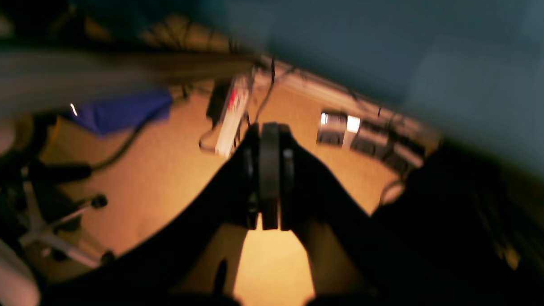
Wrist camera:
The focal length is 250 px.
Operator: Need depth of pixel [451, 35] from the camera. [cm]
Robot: 11.7
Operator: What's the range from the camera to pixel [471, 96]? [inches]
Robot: 4.9
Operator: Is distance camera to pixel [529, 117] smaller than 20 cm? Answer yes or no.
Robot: yes
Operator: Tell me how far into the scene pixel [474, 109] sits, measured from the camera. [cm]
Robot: 12.7
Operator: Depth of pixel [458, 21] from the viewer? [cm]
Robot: 11.5
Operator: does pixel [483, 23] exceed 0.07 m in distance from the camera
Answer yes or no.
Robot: yes
